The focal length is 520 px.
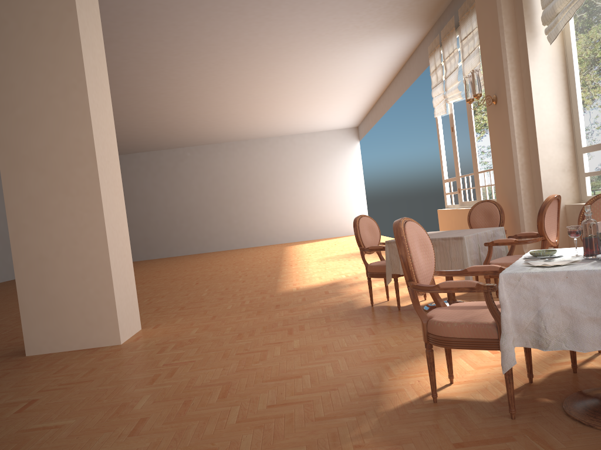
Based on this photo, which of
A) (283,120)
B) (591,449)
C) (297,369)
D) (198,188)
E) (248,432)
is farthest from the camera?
(198,188)

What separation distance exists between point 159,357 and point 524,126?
13.2 feet

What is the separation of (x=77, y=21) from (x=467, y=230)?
407cm

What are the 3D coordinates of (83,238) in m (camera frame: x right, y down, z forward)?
(-2.02, 0.07, 4.84)

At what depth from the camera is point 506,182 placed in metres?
5.37

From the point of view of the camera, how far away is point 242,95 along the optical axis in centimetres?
1247

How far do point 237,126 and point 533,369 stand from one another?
1454 centimetres

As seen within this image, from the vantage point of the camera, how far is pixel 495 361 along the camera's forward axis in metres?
3.10

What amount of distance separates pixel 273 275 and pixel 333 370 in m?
5.85

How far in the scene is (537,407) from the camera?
7.84ft

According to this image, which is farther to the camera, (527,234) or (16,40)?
(16,40)

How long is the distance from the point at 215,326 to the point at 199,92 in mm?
7752

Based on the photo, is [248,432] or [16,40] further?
[16,40]

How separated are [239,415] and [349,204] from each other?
17.1 metres

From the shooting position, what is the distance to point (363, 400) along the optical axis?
2.73 metres

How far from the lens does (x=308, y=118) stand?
16410 mm

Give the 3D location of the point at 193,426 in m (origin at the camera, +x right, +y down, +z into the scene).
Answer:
(-0.55, 1.00, 2.65)

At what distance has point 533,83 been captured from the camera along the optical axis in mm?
4914

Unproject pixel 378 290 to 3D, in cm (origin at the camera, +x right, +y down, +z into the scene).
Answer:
(93, 71, 616)

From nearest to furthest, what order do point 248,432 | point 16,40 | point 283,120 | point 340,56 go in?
point 248,432
point 16,40
point 340,56
point 283,120

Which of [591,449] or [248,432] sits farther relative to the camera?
[248,432]

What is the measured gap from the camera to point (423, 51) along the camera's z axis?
9.84 metres

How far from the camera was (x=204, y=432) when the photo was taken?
8.40ft
